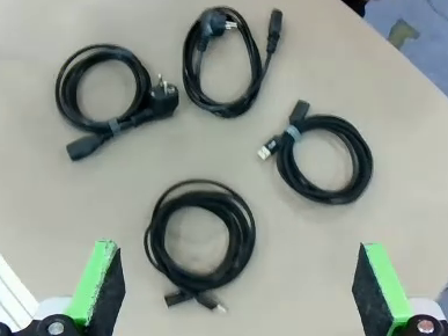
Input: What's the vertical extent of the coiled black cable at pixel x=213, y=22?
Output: Its top is 3.4cm up.
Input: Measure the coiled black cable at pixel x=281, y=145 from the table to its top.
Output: Its top is 2.3cm up.
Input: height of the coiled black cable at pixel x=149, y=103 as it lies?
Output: It stands 4.1cm high.
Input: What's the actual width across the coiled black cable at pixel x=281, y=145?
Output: Roughly 12.3cm.
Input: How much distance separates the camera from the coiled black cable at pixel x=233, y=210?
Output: That's 49.0cm.
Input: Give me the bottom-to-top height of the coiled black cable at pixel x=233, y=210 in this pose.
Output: It's 3.2cm tall.
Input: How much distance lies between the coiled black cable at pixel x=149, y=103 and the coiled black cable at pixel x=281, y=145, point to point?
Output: Close to 17.1cm.
